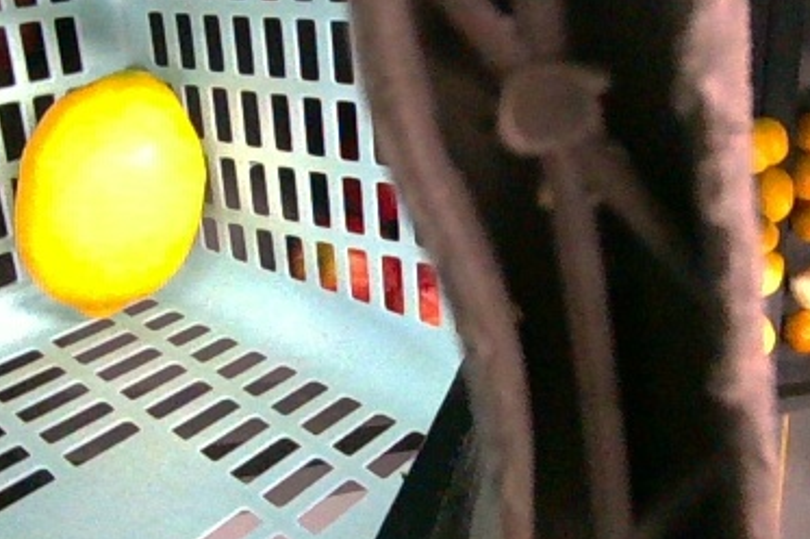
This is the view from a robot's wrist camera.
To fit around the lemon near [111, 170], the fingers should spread 6.9 cm.
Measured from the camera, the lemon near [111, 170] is 29.6 cm away.
